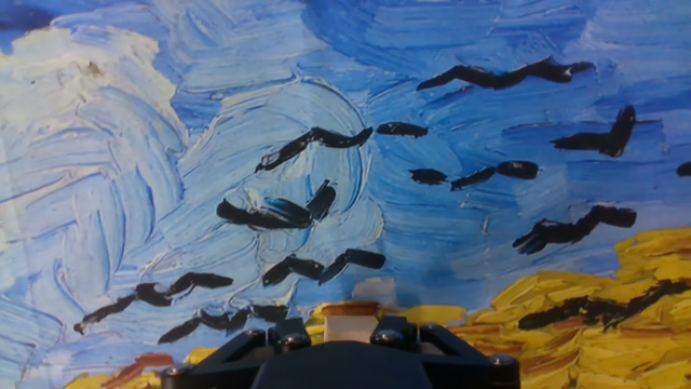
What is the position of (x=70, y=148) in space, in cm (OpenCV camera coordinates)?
(-16.6, -2.5, 29.3)

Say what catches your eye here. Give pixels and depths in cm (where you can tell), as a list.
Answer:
- small pale block (351, 320)
- painted cloth (217, 129): 28.9 cm

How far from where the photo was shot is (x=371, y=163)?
0.285 m

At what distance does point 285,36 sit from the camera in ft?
0.930

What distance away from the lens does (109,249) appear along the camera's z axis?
0.965 ft

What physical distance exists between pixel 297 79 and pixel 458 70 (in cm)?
9.3

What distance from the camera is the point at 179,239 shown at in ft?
0.960

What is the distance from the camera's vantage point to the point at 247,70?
286 mm

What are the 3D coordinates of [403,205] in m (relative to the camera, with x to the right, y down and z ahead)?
(0.032, 0.009, 0.286)

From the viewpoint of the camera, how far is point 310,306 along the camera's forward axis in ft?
0.954

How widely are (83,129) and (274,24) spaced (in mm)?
130

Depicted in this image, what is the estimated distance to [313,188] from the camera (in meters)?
0.288

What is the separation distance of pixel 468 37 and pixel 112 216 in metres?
0.234

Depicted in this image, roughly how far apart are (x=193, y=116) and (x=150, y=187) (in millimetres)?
50

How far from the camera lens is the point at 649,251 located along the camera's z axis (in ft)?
0.926
